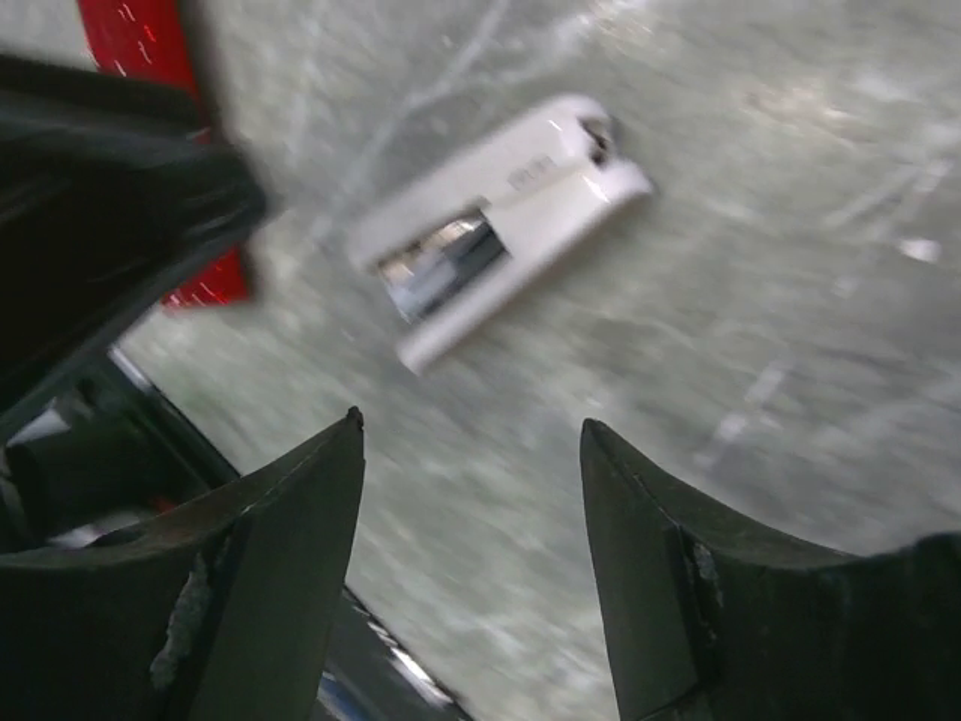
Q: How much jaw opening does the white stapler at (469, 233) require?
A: Approx. 4.7cm
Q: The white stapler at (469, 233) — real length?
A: Approx. 9.8cm
